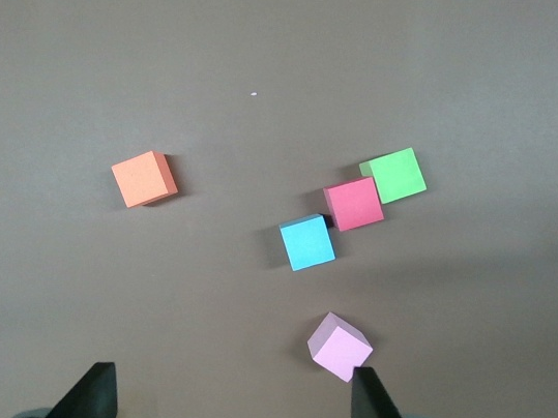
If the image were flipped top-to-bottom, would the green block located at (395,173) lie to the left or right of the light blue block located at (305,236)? right
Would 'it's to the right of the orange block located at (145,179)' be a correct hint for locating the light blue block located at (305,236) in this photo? yes
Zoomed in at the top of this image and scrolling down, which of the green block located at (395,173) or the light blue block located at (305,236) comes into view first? the green block
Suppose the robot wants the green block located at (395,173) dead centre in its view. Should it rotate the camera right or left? right
